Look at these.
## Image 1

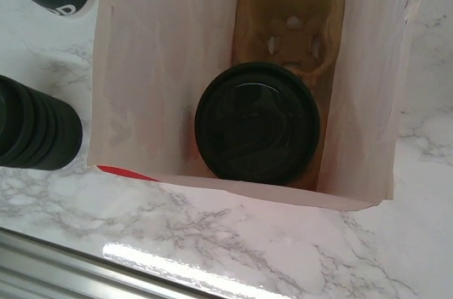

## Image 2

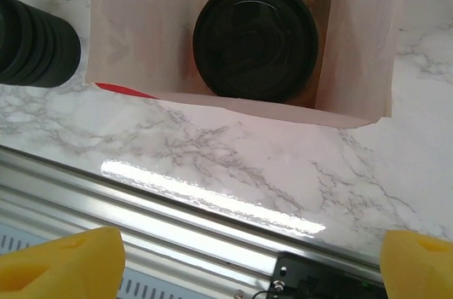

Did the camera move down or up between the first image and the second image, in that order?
down
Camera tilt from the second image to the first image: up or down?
up
